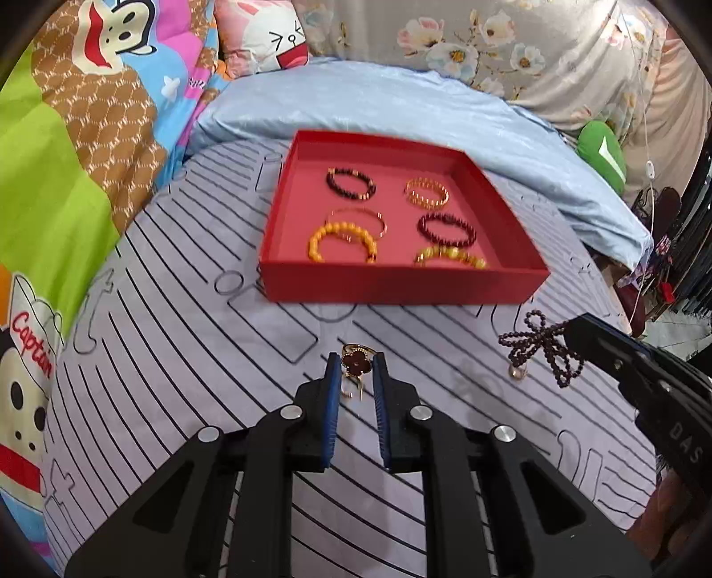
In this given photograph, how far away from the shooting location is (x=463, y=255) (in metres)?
0.258

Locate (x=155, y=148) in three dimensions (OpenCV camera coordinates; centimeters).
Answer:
(-28.5, -20.1, 27.4)

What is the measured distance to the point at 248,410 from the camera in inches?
6.17

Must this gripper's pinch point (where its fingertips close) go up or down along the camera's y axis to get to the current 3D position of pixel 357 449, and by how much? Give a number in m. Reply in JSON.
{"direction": "down", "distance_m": 0.067}

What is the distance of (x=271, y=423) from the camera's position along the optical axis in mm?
72

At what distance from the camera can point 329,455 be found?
0.069 m

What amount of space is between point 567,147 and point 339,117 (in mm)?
1063

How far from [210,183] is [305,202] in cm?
13.7

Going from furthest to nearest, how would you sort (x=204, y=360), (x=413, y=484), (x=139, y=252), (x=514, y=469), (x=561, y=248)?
(x=561, y=248) → (x=139, y=252) → (x=204, y=360) → (x=413, y=484) → (x=514, y=469)

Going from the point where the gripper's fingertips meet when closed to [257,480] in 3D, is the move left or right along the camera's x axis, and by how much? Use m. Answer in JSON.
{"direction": "left", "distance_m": 0.023}

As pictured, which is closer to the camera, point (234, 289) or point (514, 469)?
point (514, 469)

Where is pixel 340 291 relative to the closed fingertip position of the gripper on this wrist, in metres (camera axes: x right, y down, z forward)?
(-0.011, -0.033, 0.067)

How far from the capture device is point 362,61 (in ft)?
2.751

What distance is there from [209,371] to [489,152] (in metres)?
0.526

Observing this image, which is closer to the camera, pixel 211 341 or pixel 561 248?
pixel 211 341

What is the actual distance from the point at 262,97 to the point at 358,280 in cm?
49.7

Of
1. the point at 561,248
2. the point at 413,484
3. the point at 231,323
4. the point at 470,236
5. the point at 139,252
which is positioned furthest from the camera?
the point at 561,248

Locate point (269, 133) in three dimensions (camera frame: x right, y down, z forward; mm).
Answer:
(-144, -259, 385)

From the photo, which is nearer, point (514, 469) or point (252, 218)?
point (514, 469)

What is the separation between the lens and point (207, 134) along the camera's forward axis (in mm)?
374

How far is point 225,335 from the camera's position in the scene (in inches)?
7.27

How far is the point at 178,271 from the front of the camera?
0.691ft

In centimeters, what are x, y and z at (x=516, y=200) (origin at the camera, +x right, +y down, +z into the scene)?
(26.5, -14.6, 37.7)

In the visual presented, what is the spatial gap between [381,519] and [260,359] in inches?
5.33

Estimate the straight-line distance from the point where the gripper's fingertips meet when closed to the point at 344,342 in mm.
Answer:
66

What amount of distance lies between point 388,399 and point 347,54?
48.57 inches

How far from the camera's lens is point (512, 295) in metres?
0.221
